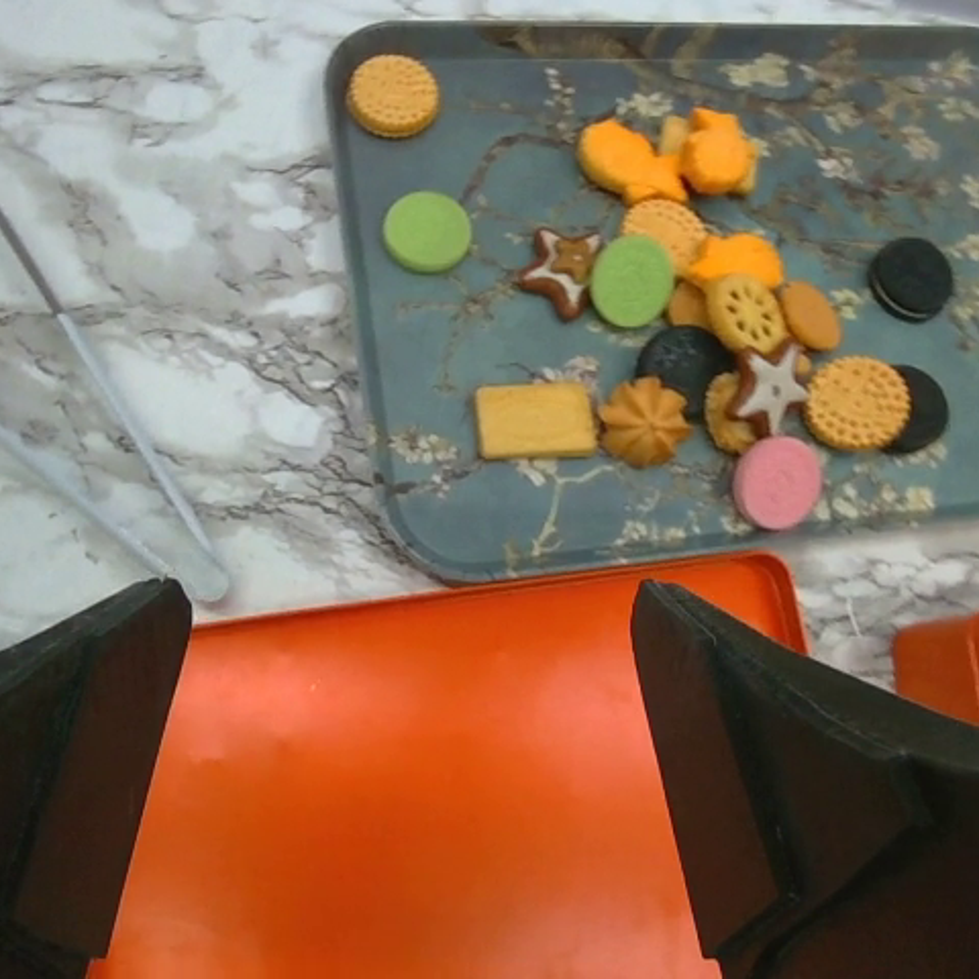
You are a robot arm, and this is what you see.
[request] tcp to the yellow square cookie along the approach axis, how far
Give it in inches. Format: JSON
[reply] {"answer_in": 7.5}
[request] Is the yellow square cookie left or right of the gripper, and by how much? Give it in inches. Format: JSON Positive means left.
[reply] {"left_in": -1.8}
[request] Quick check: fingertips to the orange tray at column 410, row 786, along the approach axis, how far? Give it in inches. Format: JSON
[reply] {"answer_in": 1.7}
